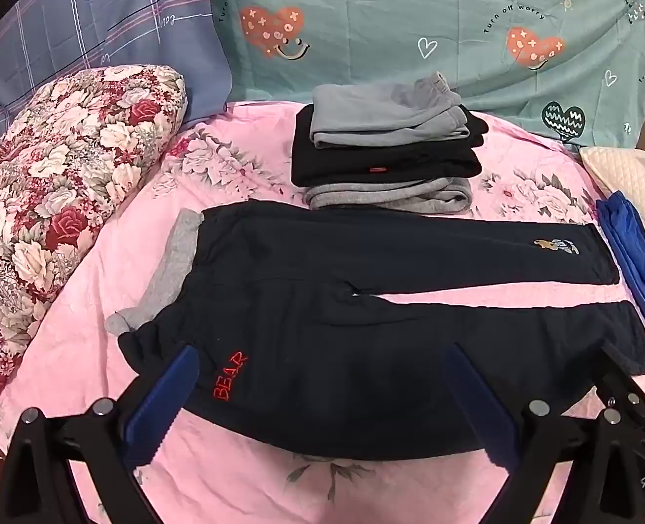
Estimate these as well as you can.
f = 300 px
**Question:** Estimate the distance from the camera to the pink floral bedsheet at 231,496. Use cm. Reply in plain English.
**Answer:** 16.9 centimetres, roughly.

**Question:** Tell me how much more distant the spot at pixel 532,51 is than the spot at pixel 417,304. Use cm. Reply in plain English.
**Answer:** 11.7 centimetres.

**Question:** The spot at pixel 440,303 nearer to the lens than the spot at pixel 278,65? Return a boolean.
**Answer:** True

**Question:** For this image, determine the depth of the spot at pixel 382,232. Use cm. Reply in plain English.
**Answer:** About 35.9 centimetres.

